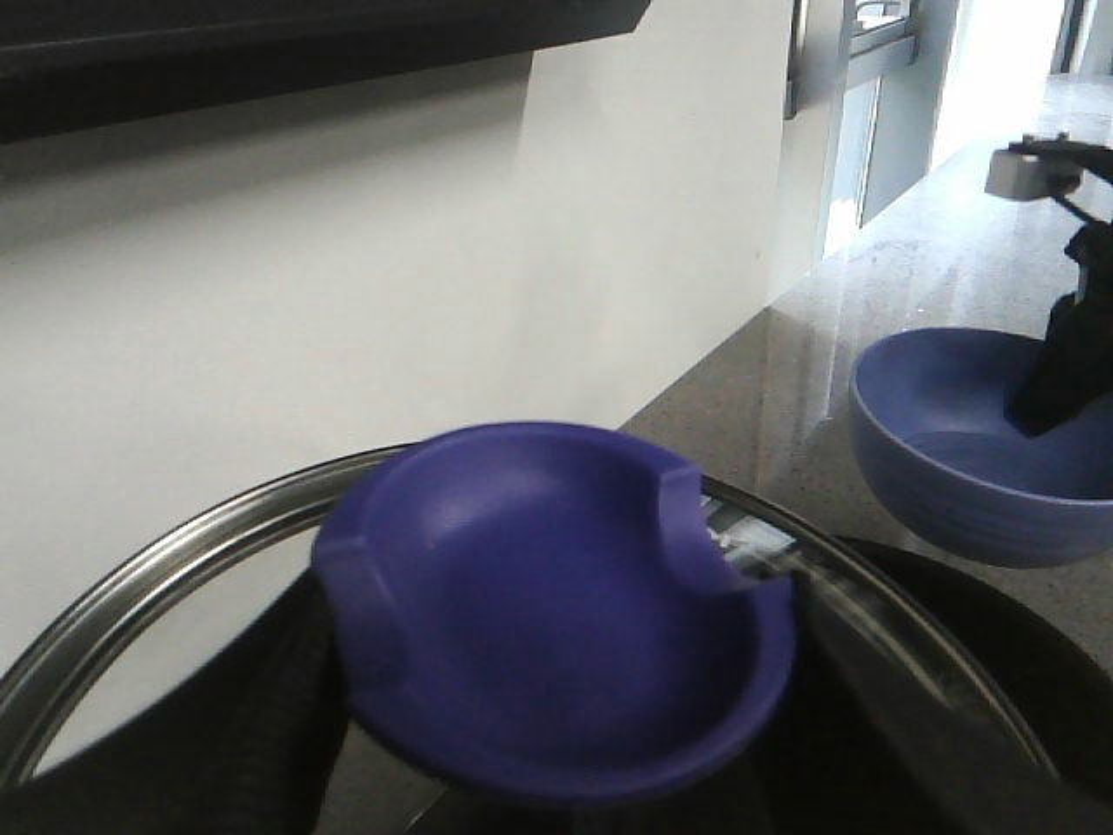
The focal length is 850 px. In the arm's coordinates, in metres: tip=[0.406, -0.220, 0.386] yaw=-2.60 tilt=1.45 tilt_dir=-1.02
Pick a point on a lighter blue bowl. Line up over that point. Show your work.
Lighter blue bowl: pixel (999, 496)
Spot straight below the gripper: (554, 626)
Offset right in the image ~ 0.173 m
Offset up in the image ~ 0.198 m
Image right, in the arm's axes = (cos(yaw), sin(yaw)) = (cos(-2.60), sin(-2.60)) = (-0.857, -0.516)
Image up, in the arm's axes = (-sin(yaw), cos(yaw)) = (0.516, -0.857)
Move = offset right * image right + offset up * image up = 0.173 * (-0.857, -0.516) + 0.198 * (0.516, -0.857) = (-0.046, -0.259) m
Target = tip + move = (0.406, -0.220) + (-0.046, -0.259) = (0.360, -0.479) m
Length of the move = sqrt((-0.046)**2 + (-0.259)**2) = 0.263 m
Lined up to begin with (within 0.02 m)? 0.263 >= 0.02, so no
